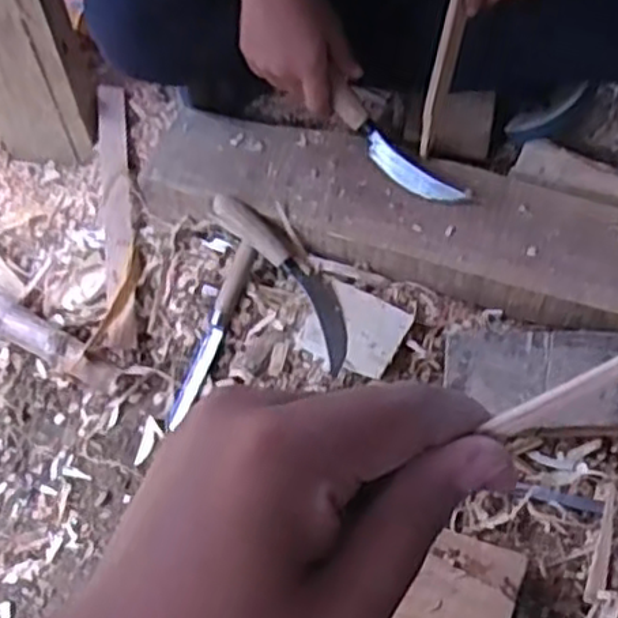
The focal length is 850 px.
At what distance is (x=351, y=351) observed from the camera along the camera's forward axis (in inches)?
32.19

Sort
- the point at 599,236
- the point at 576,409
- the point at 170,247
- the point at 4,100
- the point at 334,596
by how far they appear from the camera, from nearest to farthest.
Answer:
the point at 334,596, the point at 576,409, the point at 599,236, the point at 170,247, the point at 4,100

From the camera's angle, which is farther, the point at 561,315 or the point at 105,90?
the point at 105,90

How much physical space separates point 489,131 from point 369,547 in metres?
0.779

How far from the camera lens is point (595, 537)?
73.9cm

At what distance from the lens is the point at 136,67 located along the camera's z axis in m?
0.928

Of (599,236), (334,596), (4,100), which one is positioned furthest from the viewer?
(4,100)

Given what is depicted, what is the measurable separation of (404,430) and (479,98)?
765mm

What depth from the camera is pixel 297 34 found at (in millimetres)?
842

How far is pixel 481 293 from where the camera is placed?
83.4 cm

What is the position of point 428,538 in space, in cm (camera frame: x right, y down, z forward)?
(3.3, 6.3, 22.7)

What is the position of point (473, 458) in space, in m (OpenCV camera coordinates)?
(0.044, 0.040, 0.226)

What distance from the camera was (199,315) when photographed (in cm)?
89.2

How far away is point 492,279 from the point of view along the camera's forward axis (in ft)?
2.678

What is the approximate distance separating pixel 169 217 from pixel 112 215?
71 mm

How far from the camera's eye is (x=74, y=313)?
0.924 metres

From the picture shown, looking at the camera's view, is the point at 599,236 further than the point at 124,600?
Yes

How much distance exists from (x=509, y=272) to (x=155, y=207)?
382 mm

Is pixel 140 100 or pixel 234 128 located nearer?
pixel 234 128

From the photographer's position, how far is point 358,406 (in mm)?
214

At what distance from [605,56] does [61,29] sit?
56.6 centimetres

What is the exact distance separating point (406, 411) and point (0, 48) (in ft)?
2.829

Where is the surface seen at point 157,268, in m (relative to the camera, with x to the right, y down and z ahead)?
(-0.158, -0.040, 0.920)
